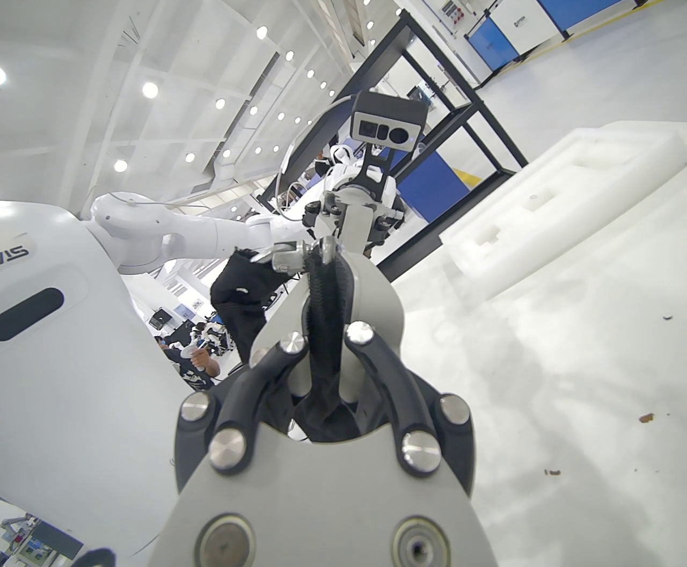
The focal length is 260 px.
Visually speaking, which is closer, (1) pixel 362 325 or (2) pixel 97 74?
(1) pixel 362 325

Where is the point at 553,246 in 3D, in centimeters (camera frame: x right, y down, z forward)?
(29.7, -3.9, 31.6)

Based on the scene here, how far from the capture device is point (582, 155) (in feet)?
1.144

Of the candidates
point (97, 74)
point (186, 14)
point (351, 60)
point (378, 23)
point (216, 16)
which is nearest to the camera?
point (97, 74)

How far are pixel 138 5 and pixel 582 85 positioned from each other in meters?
4.564

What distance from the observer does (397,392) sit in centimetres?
6.9

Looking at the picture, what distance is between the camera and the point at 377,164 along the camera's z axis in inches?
11.51

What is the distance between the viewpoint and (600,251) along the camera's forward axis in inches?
10.88

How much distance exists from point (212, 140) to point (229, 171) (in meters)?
0.711

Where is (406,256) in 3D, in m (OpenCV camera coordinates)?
(0.387, -0.094, 1.287)

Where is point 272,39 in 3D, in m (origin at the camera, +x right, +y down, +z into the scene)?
(-1.033, -4.481, 4.626)

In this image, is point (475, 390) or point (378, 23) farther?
point (378, 23)

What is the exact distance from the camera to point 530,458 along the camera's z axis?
0.676 feet

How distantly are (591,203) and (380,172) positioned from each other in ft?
0.878

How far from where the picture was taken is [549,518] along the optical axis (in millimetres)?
168

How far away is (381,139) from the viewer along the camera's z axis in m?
0.239

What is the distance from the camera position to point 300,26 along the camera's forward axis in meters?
4.805

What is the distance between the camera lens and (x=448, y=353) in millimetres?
366

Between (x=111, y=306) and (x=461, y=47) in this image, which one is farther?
(x=461, y=47)

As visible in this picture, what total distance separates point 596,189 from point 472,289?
0.208m

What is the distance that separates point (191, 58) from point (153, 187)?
2534 mm

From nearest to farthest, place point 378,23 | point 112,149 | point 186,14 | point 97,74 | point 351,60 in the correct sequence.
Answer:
point 97,74 → point 186,14 → point 112,149 → point 378,23 → point 351,60

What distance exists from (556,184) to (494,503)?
0.420 meters
